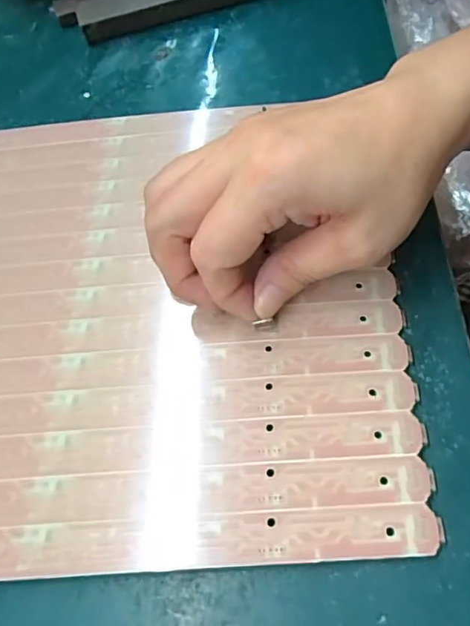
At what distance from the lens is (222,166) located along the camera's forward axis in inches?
7.92

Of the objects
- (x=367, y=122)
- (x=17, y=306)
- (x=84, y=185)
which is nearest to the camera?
(x=367, y=122)

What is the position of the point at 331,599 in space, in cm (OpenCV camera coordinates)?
(3.4, 9.9, 19.5)

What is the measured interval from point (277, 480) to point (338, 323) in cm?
7.1

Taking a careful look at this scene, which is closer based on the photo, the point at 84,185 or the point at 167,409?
the point at 167,409

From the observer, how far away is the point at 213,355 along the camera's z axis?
24.0cm

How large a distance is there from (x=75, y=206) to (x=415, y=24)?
1.670 feet

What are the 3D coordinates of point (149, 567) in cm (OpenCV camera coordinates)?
(-2.9, 8.9, 20.6)

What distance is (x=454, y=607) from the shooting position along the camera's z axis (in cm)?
18.6

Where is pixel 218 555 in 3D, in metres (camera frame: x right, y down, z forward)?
(-0.005, 0.085, 0.202)

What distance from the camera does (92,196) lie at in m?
0.30

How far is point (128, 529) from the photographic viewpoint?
0.700ft

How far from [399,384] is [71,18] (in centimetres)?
35.1

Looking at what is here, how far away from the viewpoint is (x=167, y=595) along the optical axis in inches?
8.15

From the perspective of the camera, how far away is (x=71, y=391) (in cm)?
24.4

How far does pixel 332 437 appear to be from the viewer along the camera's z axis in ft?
0.71

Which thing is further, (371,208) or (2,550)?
(2,550)

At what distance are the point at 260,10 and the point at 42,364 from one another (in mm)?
289

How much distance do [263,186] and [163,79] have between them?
20.5 cm

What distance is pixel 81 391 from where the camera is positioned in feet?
0.80

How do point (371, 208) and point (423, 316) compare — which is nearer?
point (371, 208)

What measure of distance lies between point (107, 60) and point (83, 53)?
0.063 ft

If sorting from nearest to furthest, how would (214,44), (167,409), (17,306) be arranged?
(167,409) → (17,306) → (214,44)
